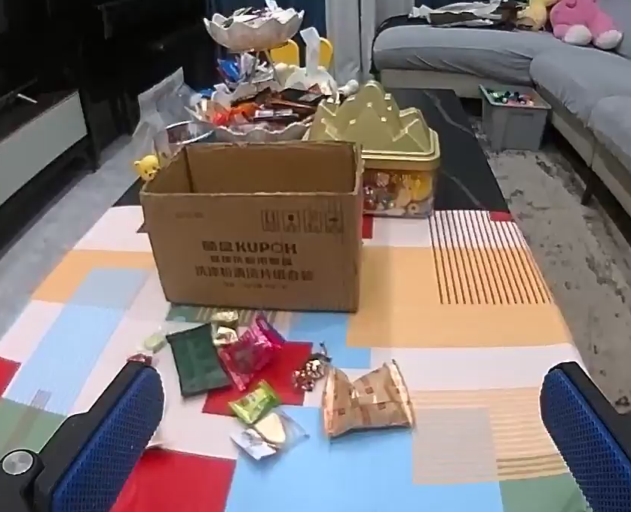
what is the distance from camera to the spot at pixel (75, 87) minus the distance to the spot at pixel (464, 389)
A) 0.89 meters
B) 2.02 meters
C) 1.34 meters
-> C
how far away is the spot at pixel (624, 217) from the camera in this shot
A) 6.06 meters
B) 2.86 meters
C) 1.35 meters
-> C
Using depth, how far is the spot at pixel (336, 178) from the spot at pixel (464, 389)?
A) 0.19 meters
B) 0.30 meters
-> B
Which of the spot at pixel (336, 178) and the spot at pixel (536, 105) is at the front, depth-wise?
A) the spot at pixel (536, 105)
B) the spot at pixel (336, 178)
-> B
